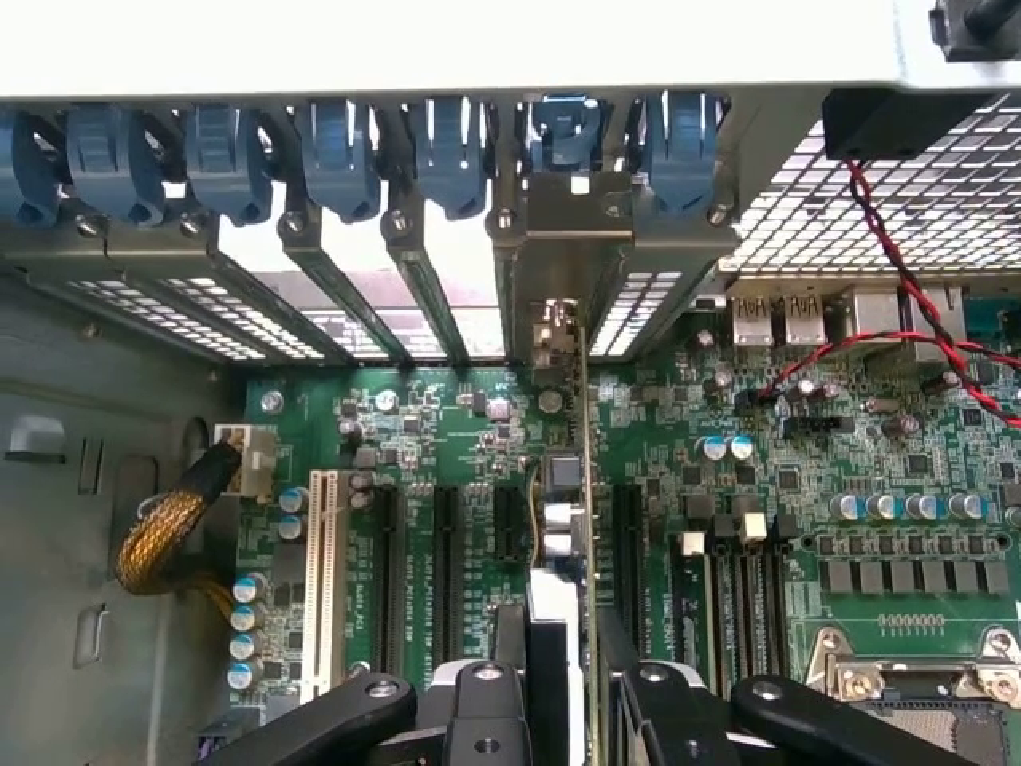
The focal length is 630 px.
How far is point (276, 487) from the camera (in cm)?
22.0
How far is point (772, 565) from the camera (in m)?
0.211
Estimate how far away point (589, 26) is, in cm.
8.2
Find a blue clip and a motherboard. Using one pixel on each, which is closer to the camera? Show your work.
Blue clip: at (342, 179), depth ≈ 11.0 cm
Motherboard: at (817, 535), depth ≈ 21.5 cm
Compare the depths: 11.0 < 21.5
Answer: blue clip
